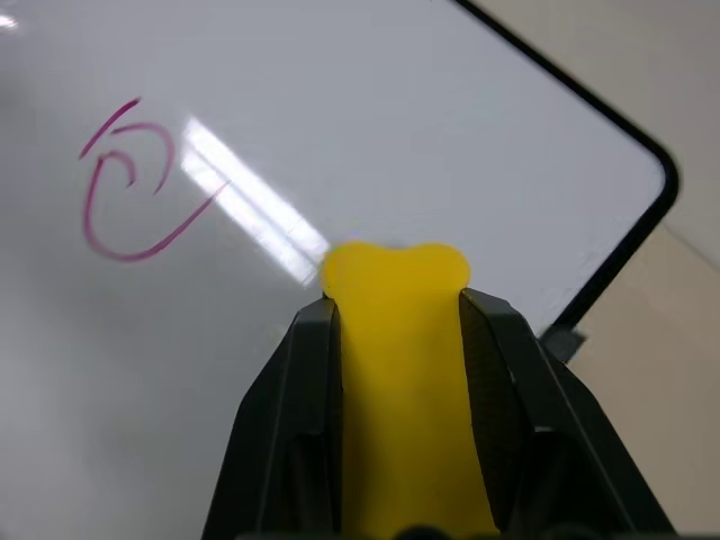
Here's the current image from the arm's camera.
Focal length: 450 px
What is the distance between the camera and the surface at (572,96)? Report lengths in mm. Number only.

135

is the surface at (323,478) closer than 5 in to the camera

yes

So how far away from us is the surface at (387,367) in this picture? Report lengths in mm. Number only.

93

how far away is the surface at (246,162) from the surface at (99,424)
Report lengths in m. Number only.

0.083

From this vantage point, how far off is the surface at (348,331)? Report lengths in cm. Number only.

9.5

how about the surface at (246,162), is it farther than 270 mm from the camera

no

